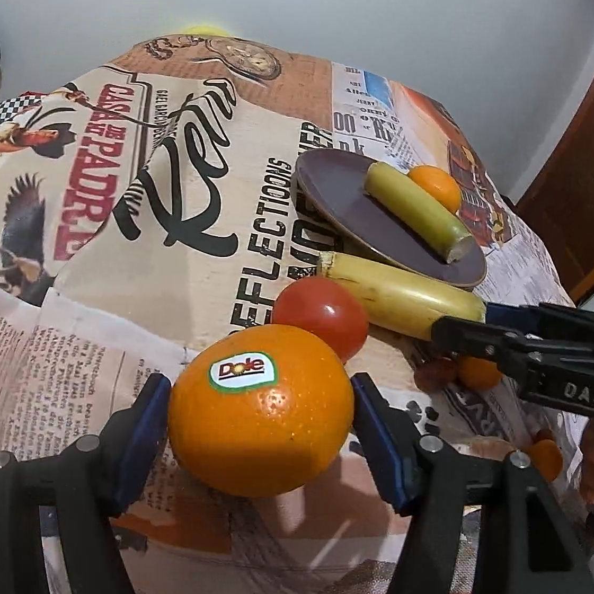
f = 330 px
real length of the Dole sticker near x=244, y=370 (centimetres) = 2.0
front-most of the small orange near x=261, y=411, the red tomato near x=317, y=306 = small orange
